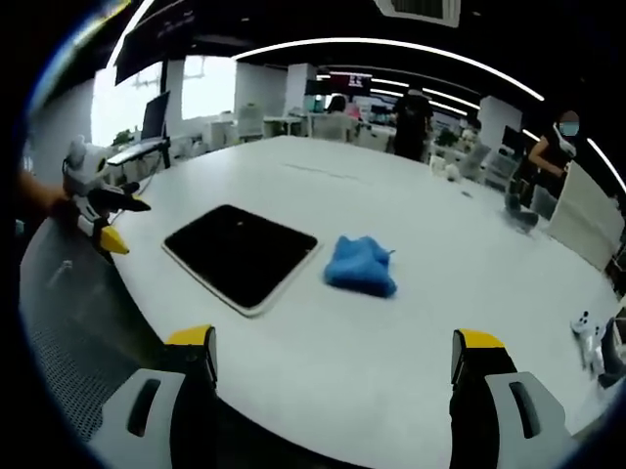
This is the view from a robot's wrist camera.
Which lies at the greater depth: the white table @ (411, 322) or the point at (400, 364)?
the white table @ (411, 322)
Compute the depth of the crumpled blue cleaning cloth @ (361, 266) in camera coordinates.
~24.1 centimeters
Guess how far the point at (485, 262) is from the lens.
~31.7 centimeters
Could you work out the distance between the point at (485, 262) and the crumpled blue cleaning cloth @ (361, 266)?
~28.5 centimeters
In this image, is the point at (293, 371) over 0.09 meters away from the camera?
yep
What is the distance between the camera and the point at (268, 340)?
~18.1 centimeters
